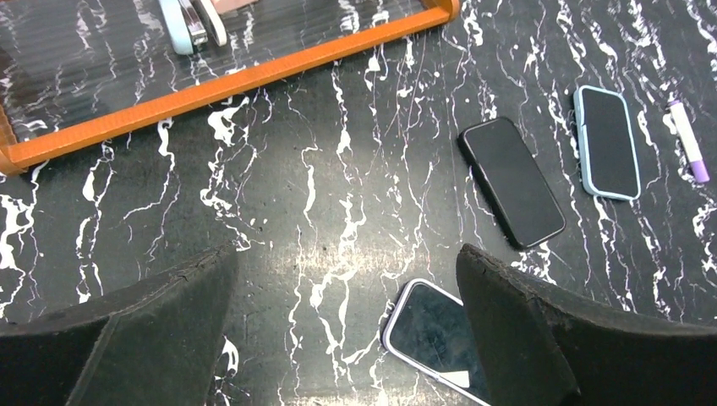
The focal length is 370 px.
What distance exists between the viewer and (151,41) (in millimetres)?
371

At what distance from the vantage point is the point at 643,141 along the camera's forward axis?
1.610 ft

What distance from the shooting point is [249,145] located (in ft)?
1.201

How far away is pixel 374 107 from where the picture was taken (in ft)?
1.348

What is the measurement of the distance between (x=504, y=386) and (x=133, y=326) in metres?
0.098

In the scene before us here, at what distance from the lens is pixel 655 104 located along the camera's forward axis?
0.517 meters

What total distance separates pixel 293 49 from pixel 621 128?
42.7 cm

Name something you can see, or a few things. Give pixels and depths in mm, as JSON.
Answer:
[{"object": "purple marker", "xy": [688, 142], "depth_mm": 500}]

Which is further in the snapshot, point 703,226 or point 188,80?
point 703,226

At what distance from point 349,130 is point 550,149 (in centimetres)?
25.5

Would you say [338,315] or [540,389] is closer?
[540,389]

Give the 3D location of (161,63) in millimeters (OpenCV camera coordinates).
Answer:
(-193, -145, 367)

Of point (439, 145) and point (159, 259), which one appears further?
point (439, 145)

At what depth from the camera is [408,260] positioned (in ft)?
1.210

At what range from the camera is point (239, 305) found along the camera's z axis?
0.323m

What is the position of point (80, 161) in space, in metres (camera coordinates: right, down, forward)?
(-0.246, -0.040, 0.327)

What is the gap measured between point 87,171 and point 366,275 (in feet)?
0.896

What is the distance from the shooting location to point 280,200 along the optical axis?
0.357 metres
